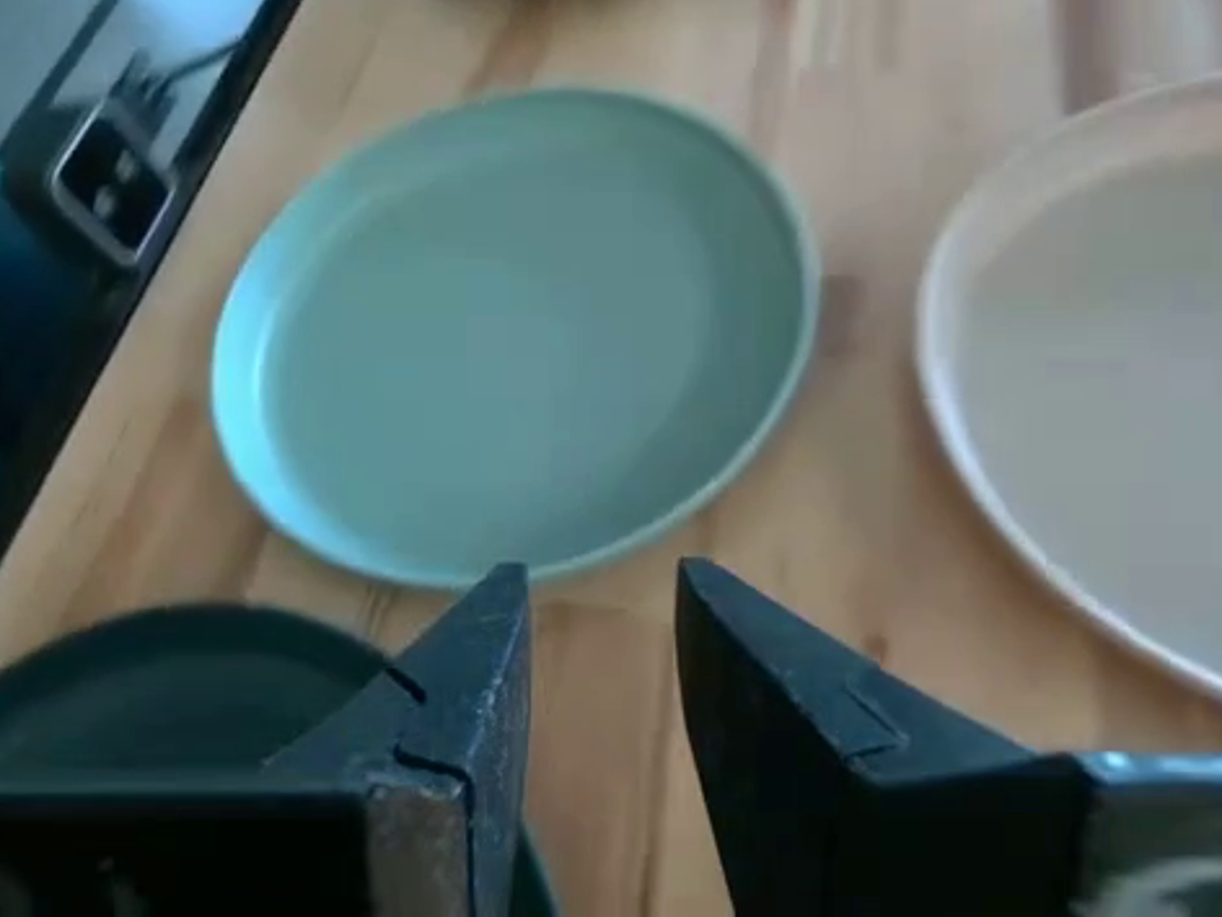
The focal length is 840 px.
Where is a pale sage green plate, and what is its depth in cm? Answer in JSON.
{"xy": [516, 335], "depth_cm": 27.1}
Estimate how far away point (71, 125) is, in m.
0.31
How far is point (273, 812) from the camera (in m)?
0.03
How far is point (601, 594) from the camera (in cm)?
22.5
